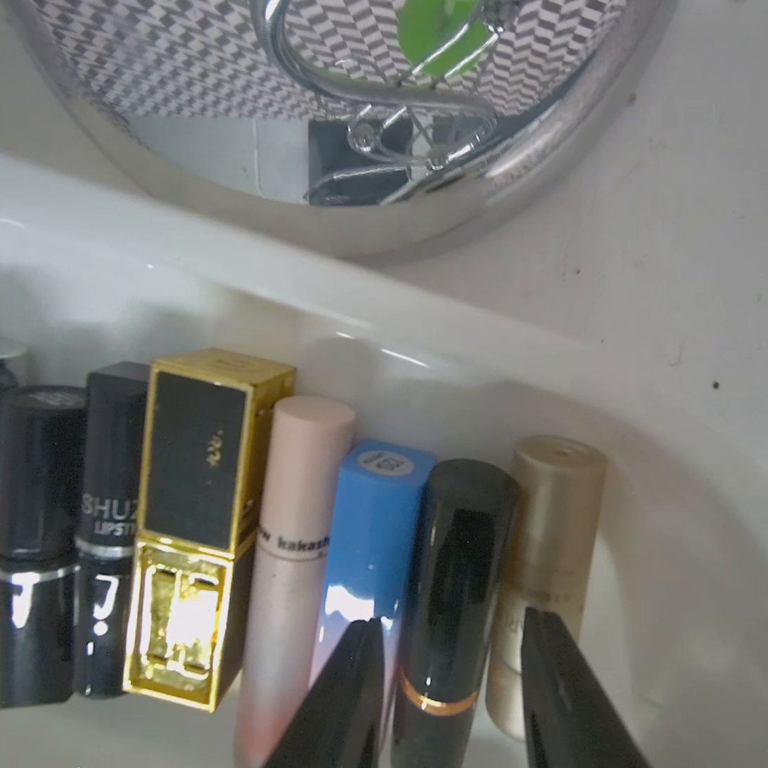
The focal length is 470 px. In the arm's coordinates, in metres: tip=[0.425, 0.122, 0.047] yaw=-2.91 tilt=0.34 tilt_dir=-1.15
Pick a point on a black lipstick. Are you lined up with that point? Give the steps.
Black lipstick: pixel (465, 546)
Going straight down, the gripper lands at: (447, 608)
Gap right in the image ≈ 0.003 m
Gap up in the image ≈ 0.015 m
Image right, in the arm's axes = (cos(yaw), sin(yaw)) = (cos(-2.91), sin(-2.91)) = (-0.973, -0.230)
Image up, in the arm's axes = (-sin(yaw), cos(yaw)) = (0.230, -0.973)
Move = gap right × image right + gap up × image up = 0.003 × (-0.973, -0.230) + 0.015 × (0.230, -0.973) = (0.001, -0.015) m
Target = tip + move = (0.425, 0.122) + (0.001, -0.015) = (0.426, 0.107) m
Length of the move = √(0.001² + (-0.015)²) = 0.015 m
Lined up (within 0.02 m)? 0.015 < 0.02, so yes
